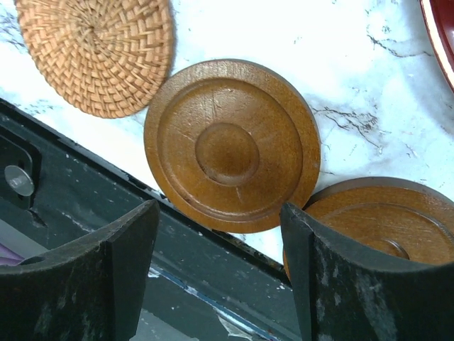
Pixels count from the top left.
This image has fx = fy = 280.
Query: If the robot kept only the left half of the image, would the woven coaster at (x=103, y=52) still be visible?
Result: yes
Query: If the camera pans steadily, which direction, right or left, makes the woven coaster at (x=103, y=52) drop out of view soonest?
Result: right
